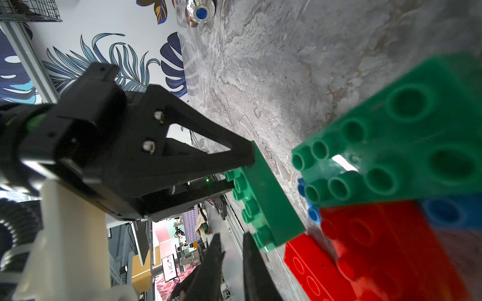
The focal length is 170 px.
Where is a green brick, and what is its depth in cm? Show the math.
Pixel: (268, 211)
Edges: (244, 206), (280, 185)
Apparent size = √((280 - 244)² + (206 - 185)²) = 42 px
Real size ≈ 2.5 cm
Distance from the camera = focal length × real size / apparent size = 170 × 2.5 / 42 = 10.1 cm
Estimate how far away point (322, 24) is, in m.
0.101
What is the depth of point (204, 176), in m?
0.100
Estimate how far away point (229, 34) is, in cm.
20.8
